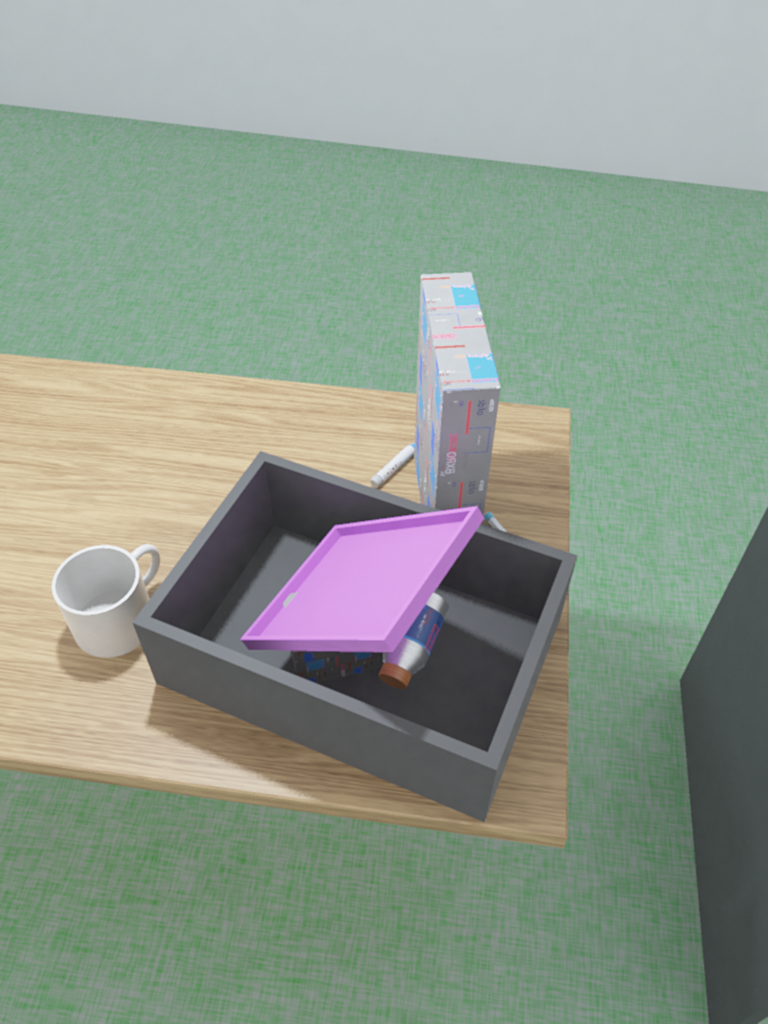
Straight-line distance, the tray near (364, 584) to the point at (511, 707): 188mm.
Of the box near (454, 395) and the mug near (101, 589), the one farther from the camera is the mug.
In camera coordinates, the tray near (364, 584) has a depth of 886mm.
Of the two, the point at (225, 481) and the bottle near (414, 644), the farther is the point at (225, 481).
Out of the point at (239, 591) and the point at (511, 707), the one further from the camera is the point at (239, 591).
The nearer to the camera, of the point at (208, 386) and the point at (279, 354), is the point at (208, 386).
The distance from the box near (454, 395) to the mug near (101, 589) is 481mm.
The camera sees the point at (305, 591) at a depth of 945mm.
